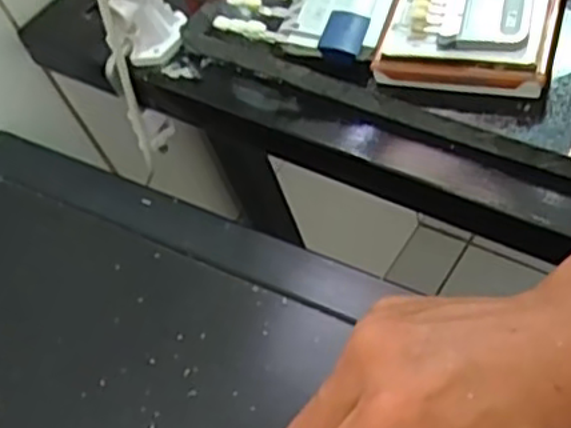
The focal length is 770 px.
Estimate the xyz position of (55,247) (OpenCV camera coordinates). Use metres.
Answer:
(-0.138, 0.021, 0.516)

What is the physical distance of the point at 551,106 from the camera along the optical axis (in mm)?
395

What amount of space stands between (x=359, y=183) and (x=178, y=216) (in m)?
0.12

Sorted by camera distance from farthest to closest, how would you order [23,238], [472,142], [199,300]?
[23,238]
[199,300]
[472,142]

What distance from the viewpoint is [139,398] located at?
1.431 ft

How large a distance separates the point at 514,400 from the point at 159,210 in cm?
31.9

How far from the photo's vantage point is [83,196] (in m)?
0.54

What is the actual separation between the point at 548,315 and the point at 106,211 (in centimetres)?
33.3

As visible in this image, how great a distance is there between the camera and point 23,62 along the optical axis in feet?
1.97

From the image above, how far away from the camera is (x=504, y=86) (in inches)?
15.80

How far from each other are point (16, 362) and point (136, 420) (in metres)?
0.09

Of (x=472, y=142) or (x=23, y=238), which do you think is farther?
(x=23, y=238)

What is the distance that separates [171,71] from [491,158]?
215 millimetres

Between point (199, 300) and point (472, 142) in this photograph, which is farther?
point (199, 300)

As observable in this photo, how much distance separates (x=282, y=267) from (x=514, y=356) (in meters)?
0.23

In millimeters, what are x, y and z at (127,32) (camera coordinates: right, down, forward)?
(-95, -113, 512)

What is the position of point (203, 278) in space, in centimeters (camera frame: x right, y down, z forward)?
(-4.6, 3.8, 47.3)

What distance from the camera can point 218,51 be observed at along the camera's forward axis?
0.50 m

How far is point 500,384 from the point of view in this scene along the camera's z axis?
0.787ft

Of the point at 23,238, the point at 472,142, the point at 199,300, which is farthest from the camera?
the point at 23,238

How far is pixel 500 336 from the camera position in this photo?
0.26 meters

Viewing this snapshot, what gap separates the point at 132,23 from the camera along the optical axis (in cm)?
50.7
